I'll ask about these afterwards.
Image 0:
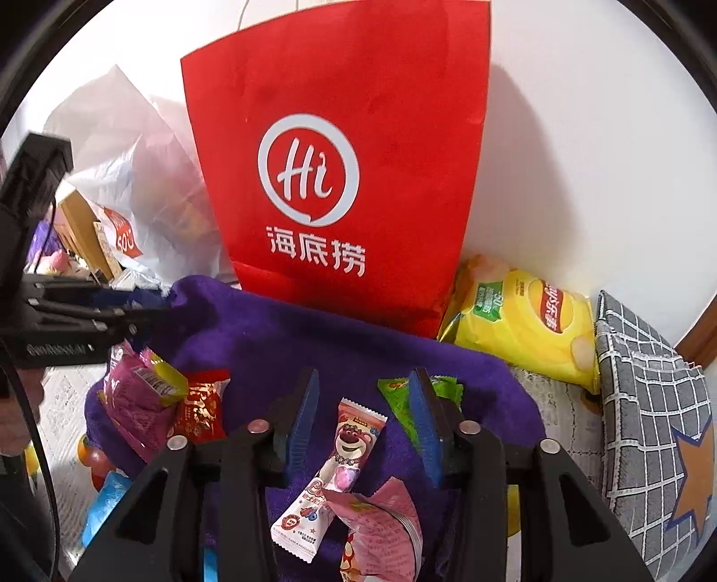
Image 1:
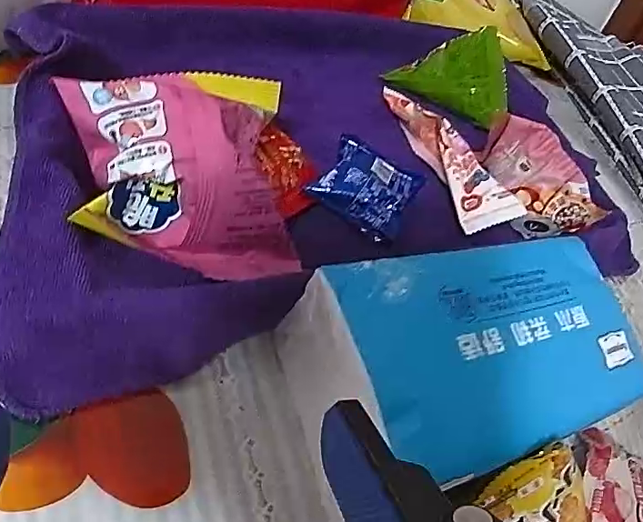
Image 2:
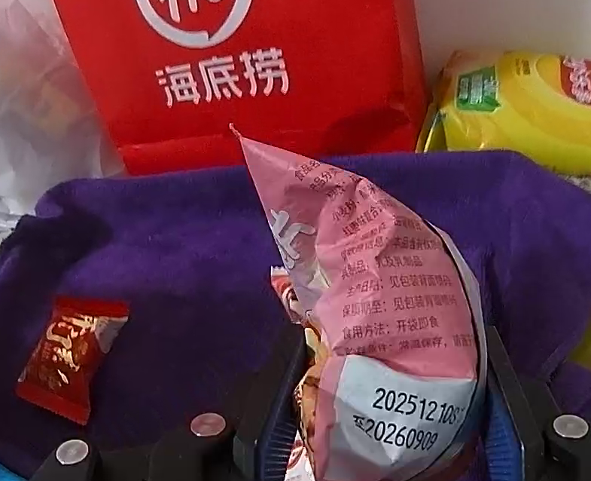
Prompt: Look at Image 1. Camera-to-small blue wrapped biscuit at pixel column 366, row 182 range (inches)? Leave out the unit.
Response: 11.1

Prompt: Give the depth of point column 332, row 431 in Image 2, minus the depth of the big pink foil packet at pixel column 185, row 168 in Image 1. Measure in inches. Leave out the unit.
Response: -4.4

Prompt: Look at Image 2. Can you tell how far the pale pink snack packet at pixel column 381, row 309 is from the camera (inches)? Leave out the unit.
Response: 3.5

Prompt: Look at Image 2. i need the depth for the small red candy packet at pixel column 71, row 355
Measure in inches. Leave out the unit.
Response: 8.6

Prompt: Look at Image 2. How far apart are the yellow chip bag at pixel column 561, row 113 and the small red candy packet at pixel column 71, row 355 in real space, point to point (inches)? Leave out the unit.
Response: 12.2

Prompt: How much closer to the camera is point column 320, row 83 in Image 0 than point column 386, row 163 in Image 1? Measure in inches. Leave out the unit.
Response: 7.3

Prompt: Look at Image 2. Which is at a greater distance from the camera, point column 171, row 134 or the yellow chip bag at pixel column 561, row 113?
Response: point column 171, row 134

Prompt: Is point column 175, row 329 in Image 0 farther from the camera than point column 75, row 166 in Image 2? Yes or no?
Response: No.

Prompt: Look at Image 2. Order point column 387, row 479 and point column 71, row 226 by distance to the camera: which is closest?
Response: point column 387, row 479

